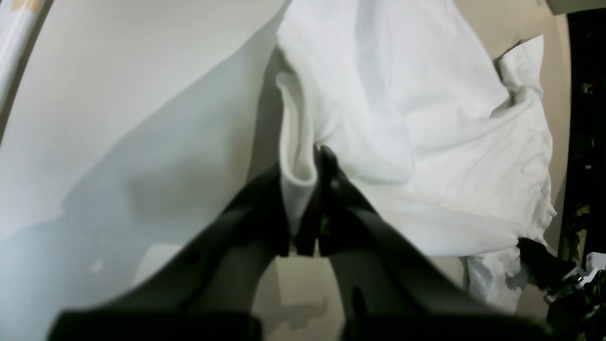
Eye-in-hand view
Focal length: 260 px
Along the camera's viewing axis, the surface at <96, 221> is 15.7 centimetres out.
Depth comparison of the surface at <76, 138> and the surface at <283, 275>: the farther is the surface at <283, 275>.
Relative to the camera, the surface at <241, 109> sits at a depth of 20.2 centimetres.
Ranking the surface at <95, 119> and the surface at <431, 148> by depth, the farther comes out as the surface at <431, 148>.
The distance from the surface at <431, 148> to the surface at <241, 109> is 22.0 centimetres.
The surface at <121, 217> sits 16.4 centimetres from the camera.
